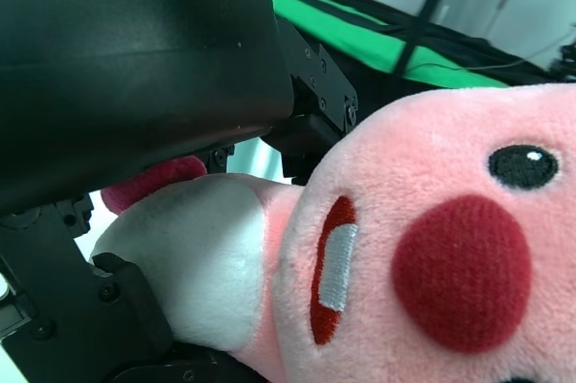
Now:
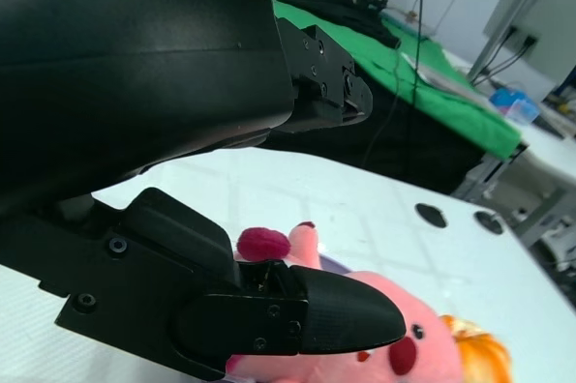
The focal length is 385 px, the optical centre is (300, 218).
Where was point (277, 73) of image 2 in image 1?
on the gripper
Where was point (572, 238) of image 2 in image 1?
out of view
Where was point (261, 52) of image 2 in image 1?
on the gripper
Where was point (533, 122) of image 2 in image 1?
out of view
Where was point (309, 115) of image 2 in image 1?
on the gripper
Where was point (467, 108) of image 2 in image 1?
out of view
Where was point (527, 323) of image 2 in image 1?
out of view
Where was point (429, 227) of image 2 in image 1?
out of view
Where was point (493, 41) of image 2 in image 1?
out of view
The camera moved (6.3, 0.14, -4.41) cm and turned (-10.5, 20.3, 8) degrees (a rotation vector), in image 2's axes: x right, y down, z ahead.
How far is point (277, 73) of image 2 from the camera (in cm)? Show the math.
Match in image 1: it moves with the camera, so can't triangulate
Estimated depth ≈ 8.3 cm
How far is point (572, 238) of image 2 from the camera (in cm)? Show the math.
Match in image 1: out of view, so can't triangulate
Estimated depth ≈ 266.6 cm
